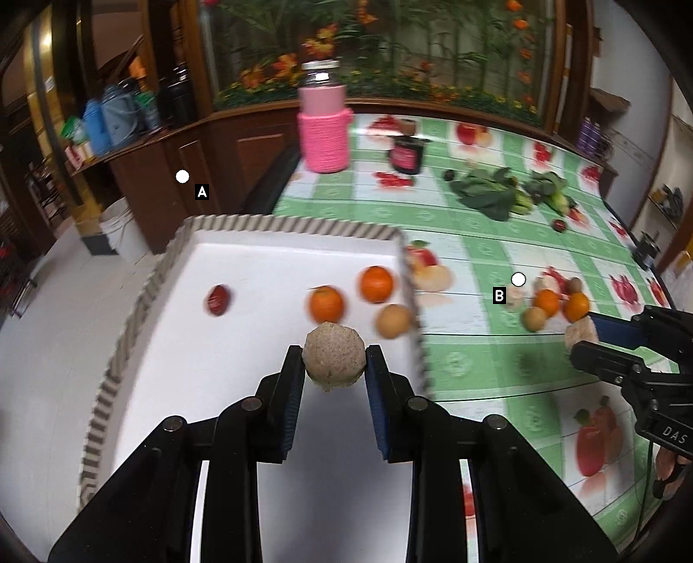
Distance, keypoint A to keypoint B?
They're about 138.9 centimetres apart.

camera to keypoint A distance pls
Its depth is about 109.7 centimetres.

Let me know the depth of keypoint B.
Looks like 24.7 centimetres.

